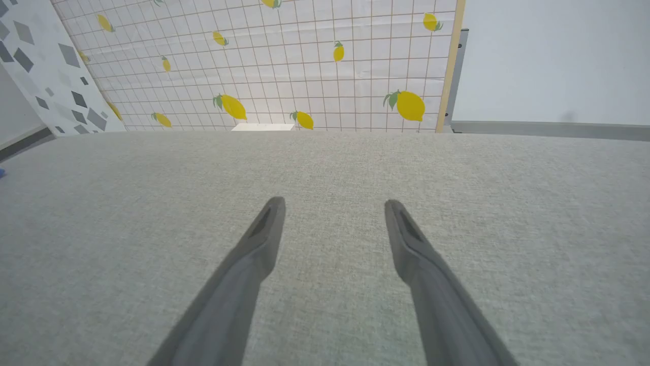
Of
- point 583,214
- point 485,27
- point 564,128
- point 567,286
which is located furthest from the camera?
point 564,128

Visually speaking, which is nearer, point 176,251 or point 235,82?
point 176,251

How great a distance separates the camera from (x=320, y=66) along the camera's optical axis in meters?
0.654

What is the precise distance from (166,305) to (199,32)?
0.773 meters

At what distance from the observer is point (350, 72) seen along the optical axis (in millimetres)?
645

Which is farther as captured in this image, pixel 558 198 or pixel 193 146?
pixel 193 146

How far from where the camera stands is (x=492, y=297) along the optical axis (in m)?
0.115

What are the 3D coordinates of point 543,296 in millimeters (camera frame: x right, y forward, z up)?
(103, 113, -53)

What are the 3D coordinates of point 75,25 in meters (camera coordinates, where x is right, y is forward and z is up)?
(-0.793, 0.745, 0.507)

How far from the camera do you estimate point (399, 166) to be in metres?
0.210

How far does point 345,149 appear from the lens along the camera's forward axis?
0.794 feet

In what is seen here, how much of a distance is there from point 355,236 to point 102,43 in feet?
3.509

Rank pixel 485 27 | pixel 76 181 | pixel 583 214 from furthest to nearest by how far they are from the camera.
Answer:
pixel 485 27, pixel 76 181, pixel 583 214

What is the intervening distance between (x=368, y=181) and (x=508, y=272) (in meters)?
0.103

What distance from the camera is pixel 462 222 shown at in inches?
6.06

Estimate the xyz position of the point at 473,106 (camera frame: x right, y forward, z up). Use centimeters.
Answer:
(47.0, 77.2, 24.1)

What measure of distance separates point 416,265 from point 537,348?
0.073 metres

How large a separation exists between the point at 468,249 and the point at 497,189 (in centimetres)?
6.8

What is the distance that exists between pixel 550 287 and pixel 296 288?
0.408 feet

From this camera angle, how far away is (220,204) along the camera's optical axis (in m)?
0.187

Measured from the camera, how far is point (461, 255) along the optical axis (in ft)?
0.444

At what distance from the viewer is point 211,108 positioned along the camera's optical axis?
2.693 ft

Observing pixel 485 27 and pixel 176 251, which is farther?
pixel 485 27
